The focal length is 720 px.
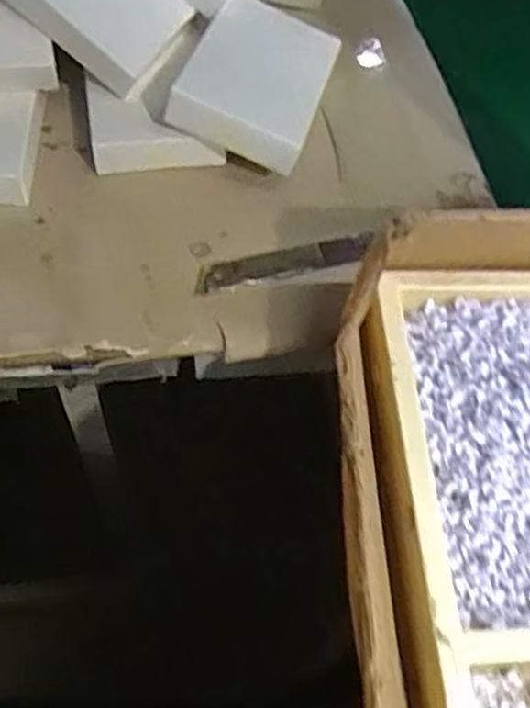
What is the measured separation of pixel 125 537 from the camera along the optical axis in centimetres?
93.8

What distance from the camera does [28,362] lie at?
330mm

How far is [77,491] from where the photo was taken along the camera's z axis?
3.010 feet

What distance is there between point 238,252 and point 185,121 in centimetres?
7.5

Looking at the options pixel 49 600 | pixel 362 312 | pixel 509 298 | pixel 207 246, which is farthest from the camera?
pixel 49 600

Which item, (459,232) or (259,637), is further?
(259,637)

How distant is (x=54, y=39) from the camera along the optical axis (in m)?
0.392

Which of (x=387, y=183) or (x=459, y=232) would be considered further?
(x=387, y=183)

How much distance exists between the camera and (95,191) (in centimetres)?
38.9

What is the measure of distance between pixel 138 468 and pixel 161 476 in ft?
0.105

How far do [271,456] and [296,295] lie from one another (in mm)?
582

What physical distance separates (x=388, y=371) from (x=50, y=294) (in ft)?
0.543

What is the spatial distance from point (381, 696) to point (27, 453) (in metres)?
0.734

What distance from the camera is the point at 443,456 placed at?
0.953 ft

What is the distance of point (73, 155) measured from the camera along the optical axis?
41.0 centimetres

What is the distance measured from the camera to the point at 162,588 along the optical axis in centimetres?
94.8

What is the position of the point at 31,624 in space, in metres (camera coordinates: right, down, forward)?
(-0.309, 0.358, 0.938)

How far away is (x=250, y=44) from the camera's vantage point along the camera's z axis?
1.433 feet

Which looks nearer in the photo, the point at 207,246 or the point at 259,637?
the point at 207,246

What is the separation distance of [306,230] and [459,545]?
18.0cm

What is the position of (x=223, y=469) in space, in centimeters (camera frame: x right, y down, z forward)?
(-5.4, 14.9, 92.2)

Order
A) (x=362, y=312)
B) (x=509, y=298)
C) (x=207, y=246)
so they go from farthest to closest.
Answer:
(x=207, y=246) → (x=509, y=298) → (x=362, y=312)

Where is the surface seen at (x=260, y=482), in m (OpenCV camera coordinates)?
(-0.005, 0.167, 0.927)
